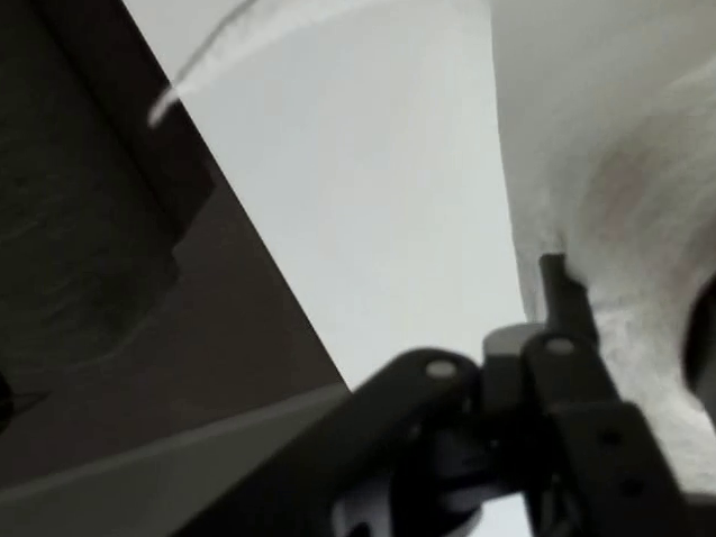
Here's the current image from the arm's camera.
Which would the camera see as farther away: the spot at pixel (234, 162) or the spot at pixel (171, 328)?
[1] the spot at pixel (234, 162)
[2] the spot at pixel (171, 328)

[2] the spot at pixel (171, 328)

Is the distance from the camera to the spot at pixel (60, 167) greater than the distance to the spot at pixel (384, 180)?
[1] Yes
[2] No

[1] Yes

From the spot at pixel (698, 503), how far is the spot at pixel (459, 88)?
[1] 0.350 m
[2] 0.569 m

[1] 0.350 m

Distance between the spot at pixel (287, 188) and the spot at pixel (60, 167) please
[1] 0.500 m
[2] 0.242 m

[1] 0.500 m

